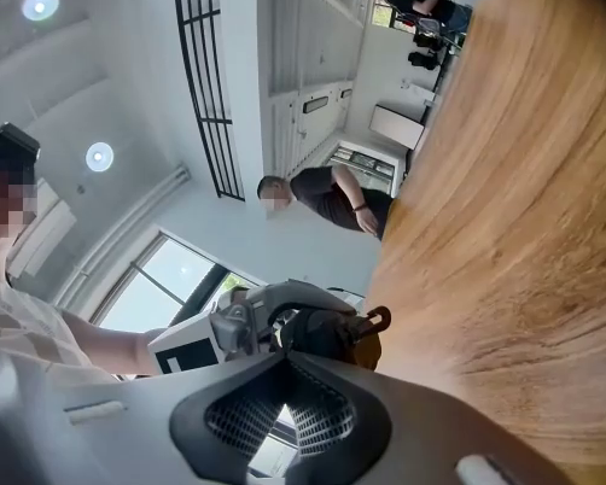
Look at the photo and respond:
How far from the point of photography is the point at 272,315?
16.5cm

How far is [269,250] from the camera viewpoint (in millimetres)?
2884

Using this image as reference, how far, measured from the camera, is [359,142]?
527.1 centimetres

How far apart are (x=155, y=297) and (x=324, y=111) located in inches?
202.12

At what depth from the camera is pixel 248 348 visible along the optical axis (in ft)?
0.510

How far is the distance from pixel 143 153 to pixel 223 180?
1711 millimetres

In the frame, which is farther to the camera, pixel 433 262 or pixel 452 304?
pixel 433 262

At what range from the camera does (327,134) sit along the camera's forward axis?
4863 mm

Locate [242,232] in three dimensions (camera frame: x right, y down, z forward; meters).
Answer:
(-1.043, -0.190, 3.039)

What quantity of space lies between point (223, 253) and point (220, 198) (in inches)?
51.27

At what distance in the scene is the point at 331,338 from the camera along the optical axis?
108mm

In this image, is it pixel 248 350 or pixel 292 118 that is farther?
pixel 292 118

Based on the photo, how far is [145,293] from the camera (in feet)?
8.026

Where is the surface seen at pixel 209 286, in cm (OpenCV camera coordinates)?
(-150.7, 69.0, 265.3)

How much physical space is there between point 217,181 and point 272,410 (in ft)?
12.475

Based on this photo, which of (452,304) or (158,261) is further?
(158,261)

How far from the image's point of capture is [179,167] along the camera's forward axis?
133.43 inches
